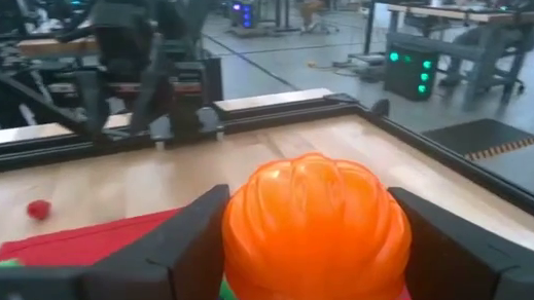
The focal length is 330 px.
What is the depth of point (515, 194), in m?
0.440
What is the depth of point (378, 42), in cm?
444.6
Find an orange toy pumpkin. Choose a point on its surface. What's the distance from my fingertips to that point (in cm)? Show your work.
Where the fingertips would meet: at (305, 209), depth ≈ 10.9 cm
Orange toy pumpkin: at (316, 241), depth ≈ 7.8 cm
Forward = object depth - fingertip depth = 7.8 - 10.9 = -3.1 cm
Right of the fingertips ≈ -0.1 cm
Down from the fingertips ≈ 0.2 cm
Distance = sqrt(forward^2 + right^2 + down^2) = sqrt((-3.1)^2 + (-0.1)^2 + 0.2^2) = 3.1 cm
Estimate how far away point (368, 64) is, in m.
4.153
